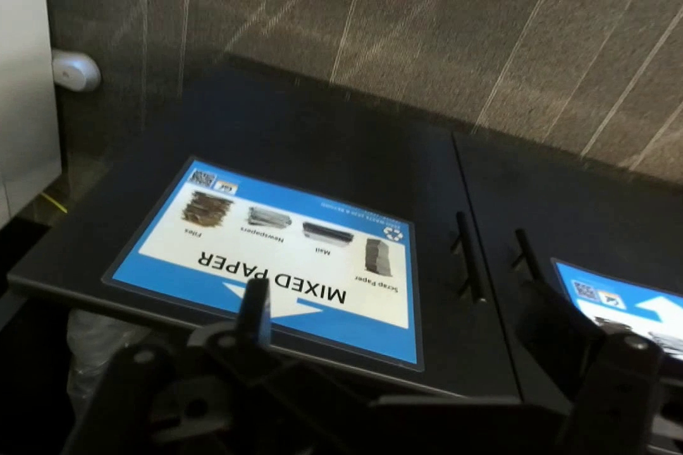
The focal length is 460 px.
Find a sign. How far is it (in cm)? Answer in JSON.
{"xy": [239, 228], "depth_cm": 50.2}
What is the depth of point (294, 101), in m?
0.824
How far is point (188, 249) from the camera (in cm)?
45.5
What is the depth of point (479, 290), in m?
0.483
